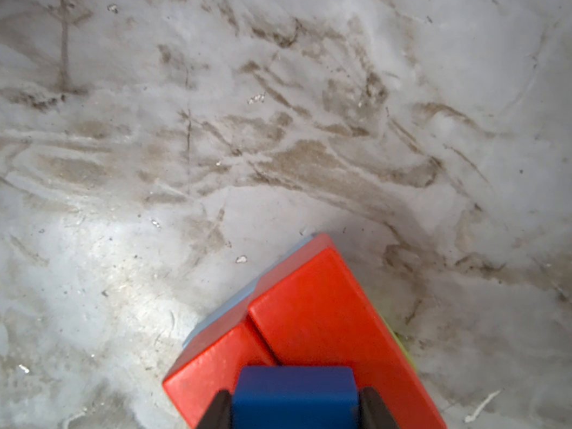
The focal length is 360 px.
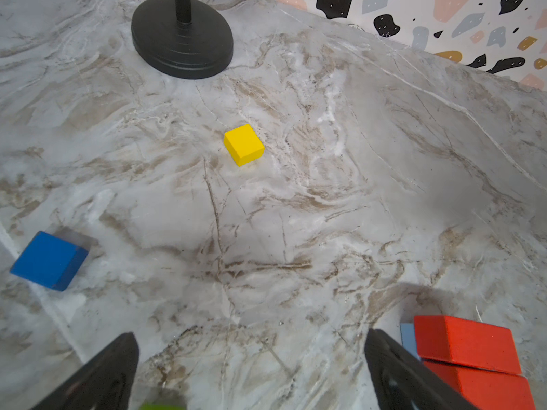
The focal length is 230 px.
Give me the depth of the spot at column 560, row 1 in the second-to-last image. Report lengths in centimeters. 13.1cm
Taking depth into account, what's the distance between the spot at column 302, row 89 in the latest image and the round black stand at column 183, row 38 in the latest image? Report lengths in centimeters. 14.9cm
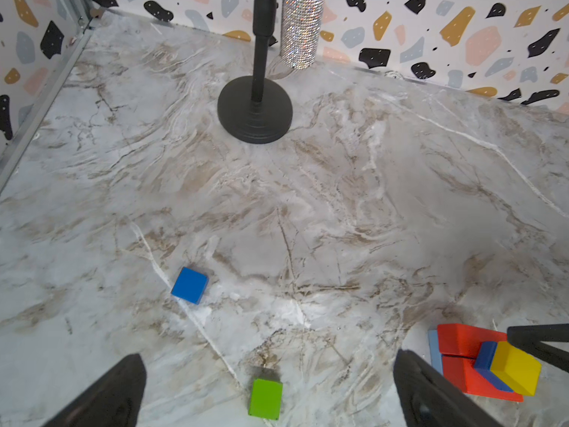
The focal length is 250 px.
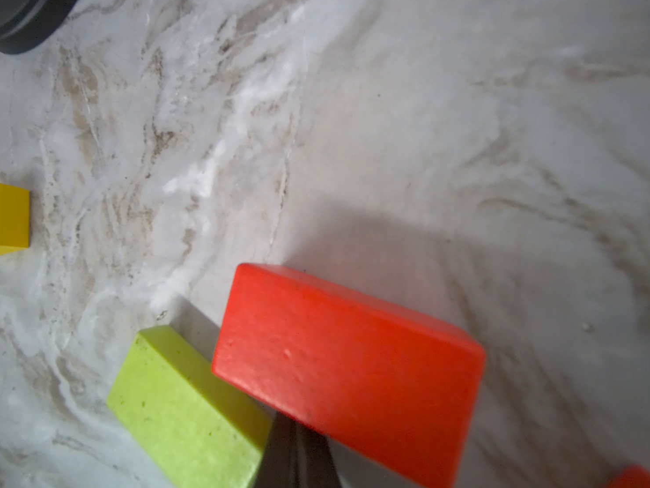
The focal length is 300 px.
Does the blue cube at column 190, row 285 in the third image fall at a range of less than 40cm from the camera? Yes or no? yes
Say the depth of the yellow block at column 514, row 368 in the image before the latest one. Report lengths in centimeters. 23.1cm
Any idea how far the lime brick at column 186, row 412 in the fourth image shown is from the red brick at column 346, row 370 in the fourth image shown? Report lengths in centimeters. 6.0cm
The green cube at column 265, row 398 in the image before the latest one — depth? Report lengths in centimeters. 23.8cm
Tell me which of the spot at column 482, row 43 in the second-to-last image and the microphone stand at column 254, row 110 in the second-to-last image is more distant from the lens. the spot at column 482, row 43 in the second-to-last image
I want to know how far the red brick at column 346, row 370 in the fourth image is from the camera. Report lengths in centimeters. 6.9cm
